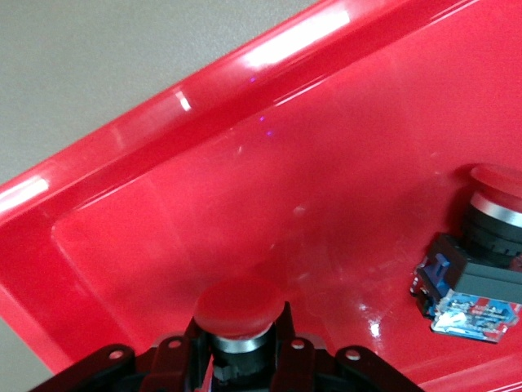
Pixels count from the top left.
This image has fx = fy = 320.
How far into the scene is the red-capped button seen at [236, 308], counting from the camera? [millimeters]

134

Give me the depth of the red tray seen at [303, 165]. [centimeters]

15.2

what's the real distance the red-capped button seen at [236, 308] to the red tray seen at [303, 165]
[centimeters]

7.2

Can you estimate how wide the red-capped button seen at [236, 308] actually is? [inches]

1.5

